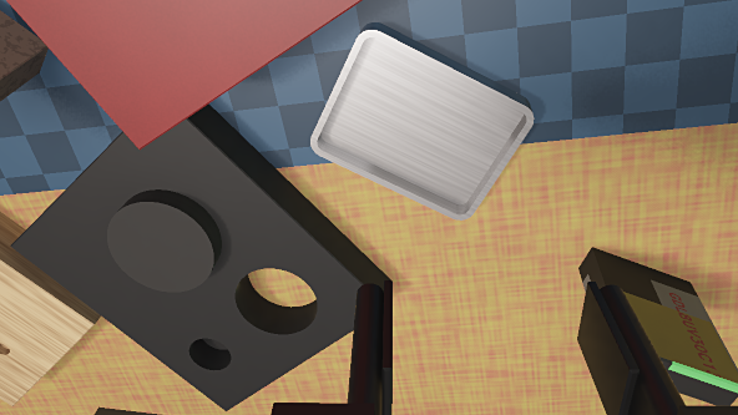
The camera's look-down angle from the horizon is 59°.
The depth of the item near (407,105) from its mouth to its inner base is 0.009 m.
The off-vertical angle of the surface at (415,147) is 90°.
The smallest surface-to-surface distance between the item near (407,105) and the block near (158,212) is 0.025 m.
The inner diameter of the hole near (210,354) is 0.022 m.
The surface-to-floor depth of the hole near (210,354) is 0.015 m.
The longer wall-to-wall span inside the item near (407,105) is 0.072 m.
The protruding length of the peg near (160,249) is 0.011 m.
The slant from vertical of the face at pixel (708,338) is 0°.
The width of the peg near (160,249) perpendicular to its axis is 0.048 m.
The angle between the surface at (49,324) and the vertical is 90°.
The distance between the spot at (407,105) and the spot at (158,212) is 0.113 m.
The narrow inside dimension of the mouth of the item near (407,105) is 0.054 m.
